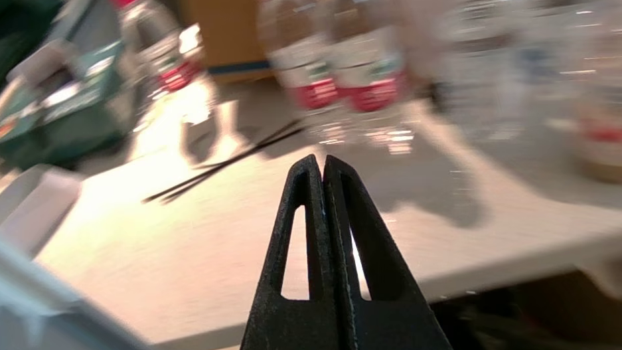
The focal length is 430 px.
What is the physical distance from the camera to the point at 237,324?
40.1 cm

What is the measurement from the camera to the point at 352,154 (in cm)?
52.3

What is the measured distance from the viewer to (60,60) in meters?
0.681

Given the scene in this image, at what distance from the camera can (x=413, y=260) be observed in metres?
0.408

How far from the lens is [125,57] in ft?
2.280

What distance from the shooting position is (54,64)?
68.0 centimetres

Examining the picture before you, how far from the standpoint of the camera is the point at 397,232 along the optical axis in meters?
0.433

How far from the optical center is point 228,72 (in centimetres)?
63.5

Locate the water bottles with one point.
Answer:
[316, 42]
